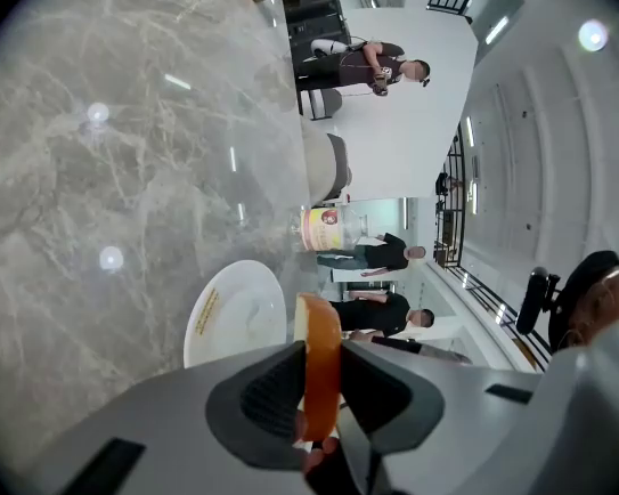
Query: How much distance lies between the point at (413, 144) and the point at (294, 356), point to point in feet? No need to be exact. Reply in plain English.
Result: I get 10 feet.
Query: For this photo, is the point at (413, 144) or the point at (294, 356) closer to the camera? Reply in plain English.
Result: That's the point at (294, 356).
Query: Tell me how far into the scene the point at (469, 257) sits, measured from the camera. Measure in feet. No need to be exact. Reply in plain English.
Result: The depth is 15 feet.
Query: What is the depth value of the point at (414, 209) in feet? No need to be exact. Reply in plain English.
Result: It's roughly 13 feet from the lens.
Query: Between the point at (414, 209) and the point at (209, 316), how far is it in feet? No need to be exact. Reply in plain English.
Result: I'd say 16 feet.
Query: Give me the range from the camera to the point at (377, 157). Measure in feet. No need to be exact. Reply in plain English.
Result: Roughly 8 feet from the viewpoint.
